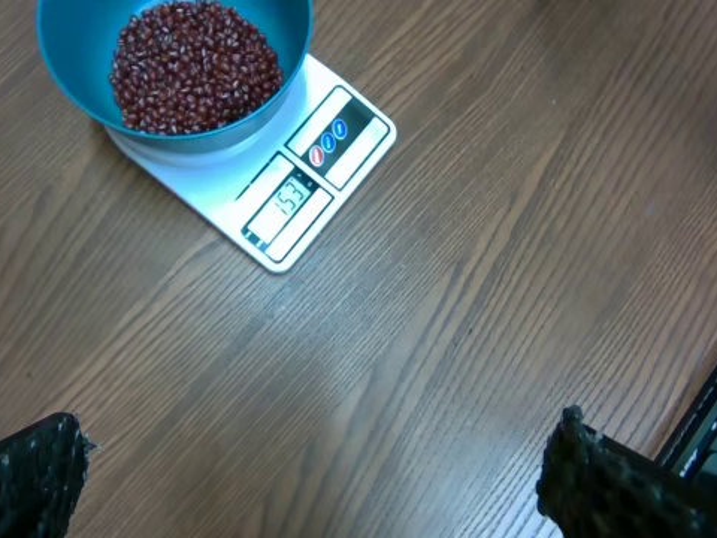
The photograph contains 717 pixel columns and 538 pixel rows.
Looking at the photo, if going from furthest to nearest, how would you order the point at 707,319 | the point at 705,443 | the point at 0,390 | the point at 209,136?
the point at 707,319 > the point at 705,443 > the point at 0,390 > the point at 209,136

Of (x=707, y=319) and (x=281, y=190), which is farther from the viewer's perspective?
(x=707, y=319)

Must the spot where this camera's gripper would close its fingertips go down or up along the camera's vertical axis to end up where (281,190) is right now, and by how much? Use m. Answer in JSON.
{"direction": "up", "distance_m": 0.093}

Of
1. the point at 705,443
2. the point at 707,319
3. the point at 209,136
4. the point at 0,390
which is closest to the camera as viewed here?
the point at 209,136

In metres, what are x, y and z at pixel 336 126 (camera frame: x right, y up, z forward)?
(-0.017, 0.111, 0.376)

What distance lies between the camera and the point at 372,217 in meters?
0.387

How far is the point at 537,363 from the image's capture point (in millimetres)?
381

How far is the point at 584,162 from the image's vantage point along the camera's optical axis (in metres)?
0.419

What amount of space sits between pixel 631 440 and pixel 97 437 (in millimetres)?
394

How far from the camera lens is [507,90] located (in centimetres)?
42.3

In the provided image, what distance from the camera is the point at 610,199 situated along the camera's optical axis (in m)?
0.415

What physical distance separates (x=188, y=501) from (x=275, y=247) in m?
0.190

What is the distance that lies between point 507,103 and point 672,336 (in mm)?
230

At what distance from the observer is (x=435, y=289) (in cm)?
38.2

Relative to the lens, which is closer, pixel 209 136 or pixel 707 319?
pixel 209 136

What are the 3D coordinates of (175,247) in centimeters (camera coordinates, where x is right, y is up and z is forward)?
(-14.1, 1.7, 36.3)

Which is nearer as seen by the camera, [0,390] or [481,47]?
[0,390]

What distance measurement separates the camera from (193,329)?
354 mm

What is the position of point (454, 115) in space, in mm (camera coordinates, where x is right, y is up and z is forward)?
(80, 128, 412)

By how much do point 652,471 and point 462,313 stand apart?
310mm

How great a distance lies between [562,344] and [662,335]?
83mm

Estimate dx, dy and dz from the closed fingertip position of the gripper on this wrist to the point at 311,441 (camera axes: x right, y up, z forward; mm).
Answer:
(-26, -91, 255)

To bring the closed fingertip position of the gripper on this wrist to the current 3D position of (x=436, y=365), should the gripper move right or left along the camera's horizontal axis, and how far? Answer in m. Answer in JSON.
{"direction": "right", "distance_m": 0.067}

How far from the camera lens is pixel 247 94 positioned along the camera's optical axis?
332 mm

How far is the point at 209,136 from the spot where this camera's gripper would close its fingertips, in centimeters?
23.1

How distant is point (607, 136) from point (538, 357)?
19.9 cm

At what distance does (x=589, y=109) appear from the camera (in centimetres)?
42.9
